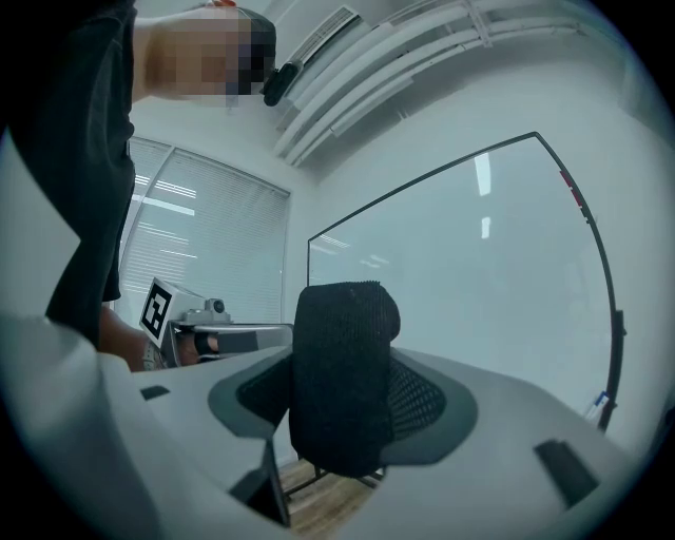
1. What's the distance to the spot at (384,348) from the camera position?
approximately 86 millimetres
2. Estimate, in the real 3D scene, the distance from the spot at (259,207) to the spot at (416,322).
approximately 1364 millimetres
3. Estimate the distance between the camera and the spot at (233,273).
approximately 1007 millimetres
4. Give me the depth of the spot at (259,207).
approximately 1213 millimetres
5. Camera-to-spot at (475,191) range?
approximately 385 millimetres
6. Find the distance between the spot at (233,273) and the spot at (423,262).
approximately 1147 millimetres
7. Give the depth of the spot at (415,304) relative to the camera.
approximately 490 millimetres
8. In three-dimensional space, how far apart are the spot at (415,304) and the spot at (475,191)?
approximately 419 millimetres
